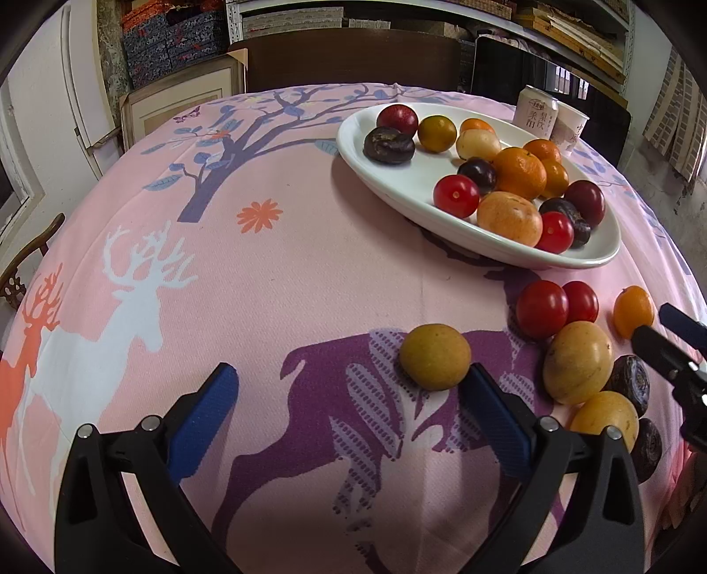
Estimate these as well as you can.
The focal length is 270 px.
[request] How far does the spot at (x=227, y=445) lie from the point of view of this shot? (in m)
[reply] 0.093 m
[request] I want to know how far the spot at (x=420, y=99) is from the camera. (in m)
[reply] 0.355 m
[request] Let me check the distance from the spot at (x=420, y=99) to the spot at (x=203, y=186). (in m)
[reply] 0.366 m
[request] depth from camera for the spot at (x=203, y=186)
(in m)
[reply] 0.202 m
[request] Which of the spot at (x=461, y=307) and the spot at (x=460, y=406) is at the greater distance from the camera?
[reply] the spot at (x=461, y=307)
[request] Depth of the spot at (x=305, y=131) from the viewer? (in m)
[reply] 0.256 m
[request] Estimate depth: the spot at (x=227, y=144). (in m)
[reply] 0.252 m
